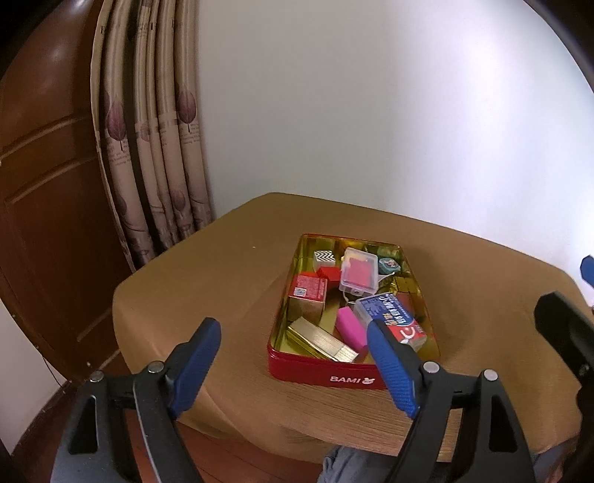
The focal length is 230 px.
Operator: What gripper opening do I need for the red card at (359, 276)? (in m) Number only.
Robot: 0.036
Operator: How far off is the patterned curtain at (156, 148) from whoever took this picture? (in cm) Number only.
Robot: 65.8
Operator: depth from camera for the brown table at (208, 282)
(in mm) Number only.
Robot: 388
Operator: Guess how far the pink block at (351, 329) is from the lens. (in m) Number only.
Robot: 0.263
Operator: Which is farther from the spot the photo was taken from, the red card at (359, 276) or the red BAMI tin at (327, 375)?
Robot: red card
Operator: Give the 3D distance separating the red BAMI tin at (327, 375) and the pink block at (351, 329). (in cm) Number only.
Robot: 7.3
